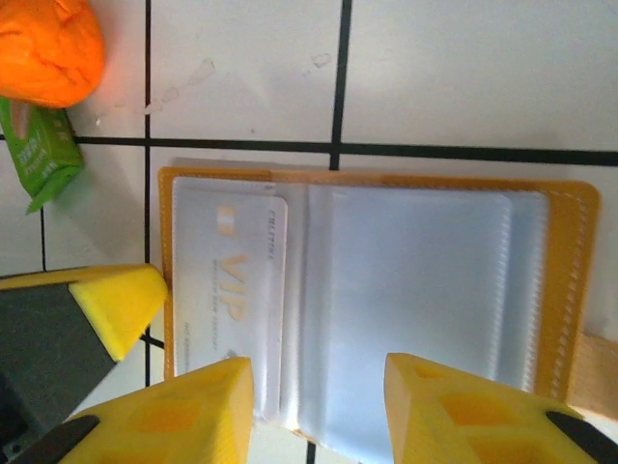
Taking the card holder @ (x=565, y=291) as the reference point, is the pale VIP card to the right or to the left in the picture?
left
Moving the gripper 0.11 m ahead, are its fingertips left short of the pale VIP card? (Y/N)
N
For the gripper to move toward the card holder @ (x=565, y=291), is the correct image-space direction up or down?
up
